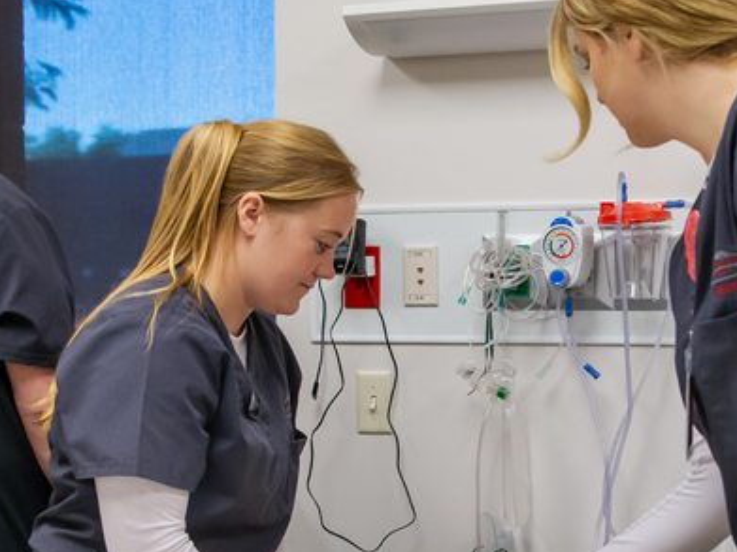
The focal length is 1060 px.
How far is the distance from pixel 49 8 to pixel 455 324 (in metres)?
1.39

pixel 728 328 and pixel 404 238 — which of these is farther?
pixel 404 238

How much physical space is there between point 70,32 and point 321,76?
0.86 meters

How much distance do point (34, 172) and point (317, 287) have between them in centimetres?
97

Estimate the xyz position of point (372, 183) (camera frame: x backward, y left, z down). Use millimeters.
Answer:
(-2155, -11, -184)

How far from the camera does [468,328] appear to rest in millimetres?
2060

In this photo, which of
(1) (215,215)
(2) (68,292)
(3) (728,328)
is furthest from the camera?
(2) (68,292)

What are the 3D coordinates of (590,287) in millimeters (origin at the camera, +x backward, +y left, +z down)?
(-1977, -423, 21)

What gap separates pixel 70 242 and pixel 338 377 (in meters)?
0.89

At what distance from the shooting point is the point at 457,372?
2.07 metres

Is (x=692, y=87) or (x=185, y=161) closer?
(x=692, y=87)

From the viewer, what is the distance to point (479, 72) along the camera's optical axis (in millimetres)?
2086

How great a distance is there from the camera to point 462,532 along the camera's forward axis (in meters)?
2.07

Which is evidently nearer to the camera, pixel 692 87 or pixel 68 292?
pixel 692 87

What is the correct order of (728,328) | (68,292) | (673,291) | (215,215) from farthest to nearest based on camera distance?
(68,292)
(215,215)
(673,291)
(728,328)

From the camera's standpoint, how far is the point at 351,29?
201 centimetres

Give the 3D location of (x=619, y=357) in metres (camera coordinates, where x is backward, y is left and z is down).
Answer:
(-1.96, -0.48, 0.15)

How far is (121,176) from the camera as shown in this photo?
2.67 m

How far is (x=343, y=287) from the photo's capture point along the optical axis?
7.04 ft

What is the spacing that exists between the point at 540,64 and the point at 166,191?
91cm

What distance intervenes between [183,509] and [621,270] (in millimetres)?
1007

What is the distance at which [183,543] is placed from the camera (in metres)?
1.20

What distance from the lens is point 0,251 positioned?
1.74 metres
